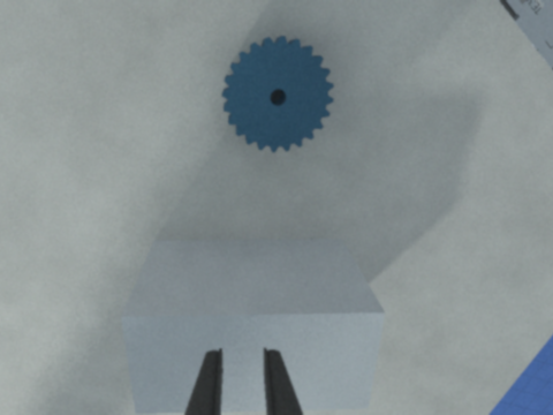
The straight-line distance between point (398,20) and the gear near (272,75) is 66 mm.
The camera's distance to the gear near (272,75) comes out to 164 mm.
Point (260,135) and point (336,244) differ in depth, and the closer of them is point (260,135).
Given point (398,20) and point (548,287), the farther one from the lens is point (548,287).
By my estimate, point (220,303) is 157 mm from the camera.
